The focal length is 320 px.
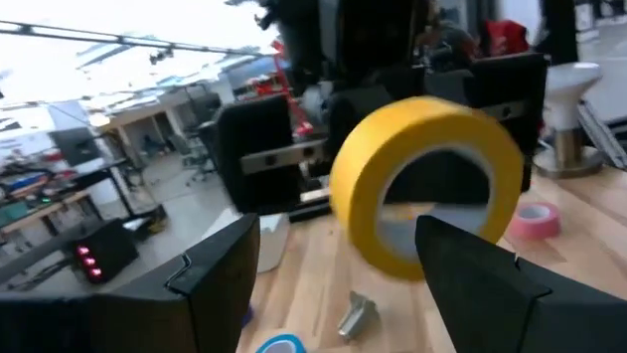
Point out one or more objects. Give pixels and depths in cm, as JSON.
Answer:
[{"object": "roll", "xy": [422, 186], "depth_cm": 12.2}]

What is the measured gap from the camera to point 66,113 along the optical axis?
4.023 m

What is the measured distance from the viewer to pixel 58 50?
383.1 centimetres

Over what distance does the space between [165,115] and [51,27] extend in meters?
1.670

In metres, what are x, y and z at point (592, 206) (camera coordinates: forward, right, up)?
(0.452, 0.399, -0.043)

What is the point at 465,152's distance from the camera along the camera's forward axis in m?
0.102

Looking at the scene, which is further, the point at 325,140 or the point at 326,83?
the point at 326,83

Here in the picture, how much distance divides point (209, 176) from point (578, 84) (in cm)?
555.6

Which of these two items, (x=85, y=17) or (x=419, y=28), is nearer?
(x=419, y=28)

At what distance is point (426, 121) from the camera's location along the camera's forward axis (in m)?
0.095

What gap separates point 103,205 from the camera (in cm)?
405.7

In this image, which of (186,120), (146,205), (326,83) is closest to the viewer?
(326,83)

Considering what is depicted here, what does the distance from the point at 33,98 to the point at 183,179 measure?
6.974 feet

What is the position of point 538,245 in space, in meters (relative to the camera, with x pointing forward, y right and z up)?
(0.416, 0.295, -0.090)

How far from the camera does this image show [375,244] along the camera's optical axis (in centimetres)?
10.5

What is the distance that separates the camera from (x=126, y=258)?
3.331m

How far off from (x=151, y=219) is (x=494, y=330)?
4.634m

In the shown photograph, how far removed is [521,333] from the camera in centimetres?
6.3
